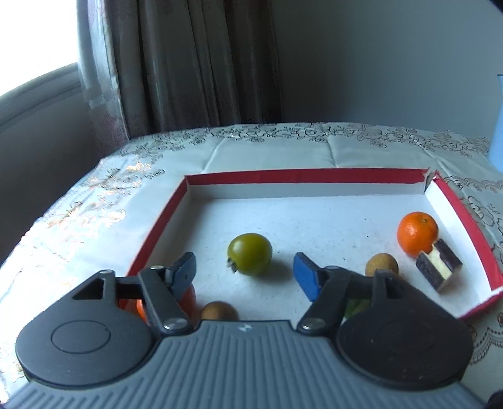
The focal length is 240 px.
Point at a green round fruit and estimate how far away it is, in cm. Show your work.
Pixel: (250, 254)
Endpoints: (227, 254), (272, 254)
Span in the image = 272 - 227 = 45 px
True span ≈ 3.5 cm
Depth = focal length · true span / span in the image = 240 · 3.5 / 45 = 18.7 cm
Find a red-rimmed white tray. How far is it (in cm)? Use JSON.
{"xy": [301, 177], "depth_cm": 26.1}
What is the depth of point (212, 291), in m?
0.180
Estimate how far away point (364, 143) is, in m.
0.386
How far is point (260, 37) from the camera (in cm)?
94.9
